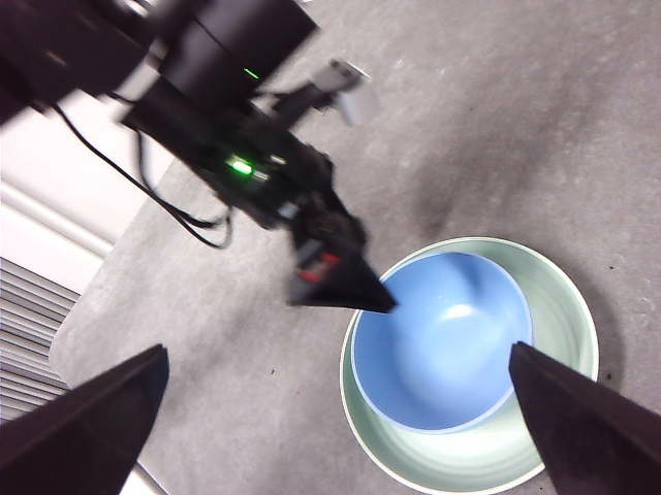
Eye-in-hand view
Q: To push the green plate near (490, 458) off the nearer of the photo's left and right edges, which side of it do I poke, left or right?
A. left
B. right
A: A. left
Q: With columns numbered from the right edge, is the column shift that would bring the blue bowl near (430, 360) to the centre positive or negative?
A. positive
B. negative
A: A. positive
